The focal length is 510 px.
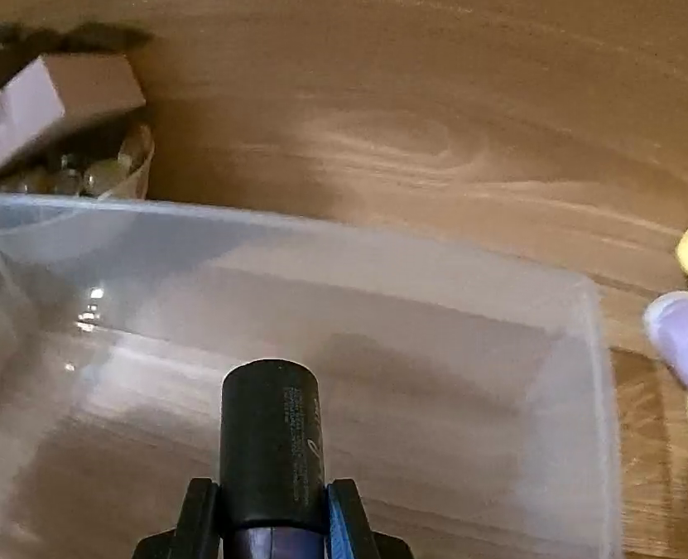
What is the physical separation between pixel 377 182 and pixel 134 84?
145 mm

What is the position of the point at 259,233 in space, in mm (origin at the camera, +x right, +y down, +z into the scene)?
(-28, -15, 169)

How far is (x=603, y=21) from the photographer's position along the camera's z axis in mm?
188

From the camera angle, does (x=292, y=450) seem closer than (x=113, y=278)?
Yes

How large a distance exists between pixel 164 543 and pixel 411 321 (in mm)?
117

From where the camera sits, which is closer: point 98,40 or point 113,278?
point 113,278

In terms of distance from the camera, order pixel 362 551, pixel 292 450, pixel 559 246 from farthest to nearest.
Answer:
1. pixel 559 246
2. pixel 292 450
3. pixel 362 551

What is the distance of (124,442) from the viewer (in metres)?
0.182

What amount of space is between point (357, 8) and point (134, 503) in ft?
0.761

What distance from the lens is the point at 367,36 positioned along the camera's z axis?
0.224 meters

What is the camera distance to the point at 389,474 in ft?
0.590

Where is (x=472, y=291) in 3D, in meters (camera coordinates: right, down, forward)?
(0.042, 0.003, 0.165)

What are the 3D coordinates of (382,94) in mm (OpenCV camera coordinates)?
(21, -92, 242)

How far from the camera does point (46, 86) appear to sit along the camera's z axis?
7.60 inches

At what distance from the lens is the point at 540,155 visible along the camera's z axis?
0.239 meters

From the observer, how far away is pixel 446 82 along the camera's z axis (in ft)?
0.755

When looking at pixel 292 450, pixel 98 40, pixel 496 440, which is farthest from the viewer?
pixel 98 40

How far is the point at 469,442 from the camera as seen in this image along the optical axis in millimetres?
191

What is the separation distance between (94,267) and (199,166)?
0.368 feet

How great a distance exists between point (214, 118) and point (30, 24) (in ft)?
0.446

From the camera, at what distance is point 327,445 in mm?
187

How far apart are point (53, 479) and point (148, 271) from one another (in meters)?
0.093

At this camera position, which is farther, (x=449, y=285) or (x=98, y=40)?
(x=98, y=40)
